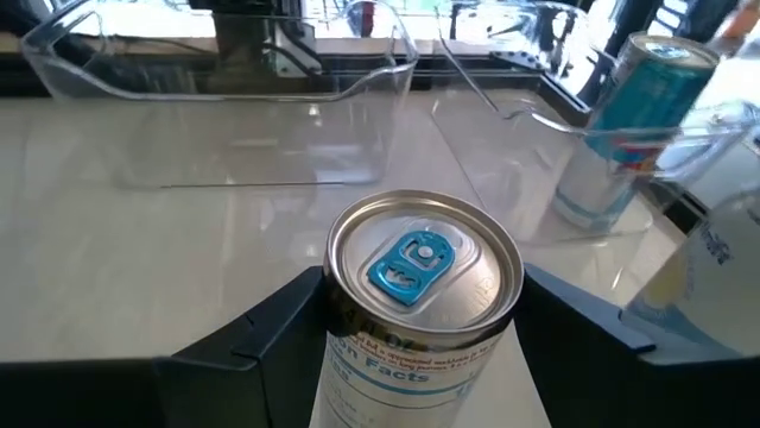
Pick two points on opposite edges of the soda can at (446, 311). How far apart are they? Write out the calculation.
Actual size ≈ 4.1 cm
Edge pixels: (329, 307), (510, 314)
Size in the image = sqrt((510 - 329)^2 + (314 - 307)^2) = 181 px
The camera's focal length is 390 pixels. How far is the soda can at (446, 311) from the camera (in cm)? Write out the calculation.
Distance = focal length * actual size / size in the image = 390 * 4.1 / 181 = 8.8 cm
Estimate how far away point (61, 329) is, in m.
0.219
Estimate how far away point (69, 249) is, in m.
0.258
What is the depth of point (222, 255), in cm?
26.9
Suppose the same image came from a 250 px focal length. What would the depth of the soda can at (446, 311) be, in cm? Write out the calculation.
Distance = focal length * actual size / size in the image = 250 * 4.1 / 181 = 5.7 cm
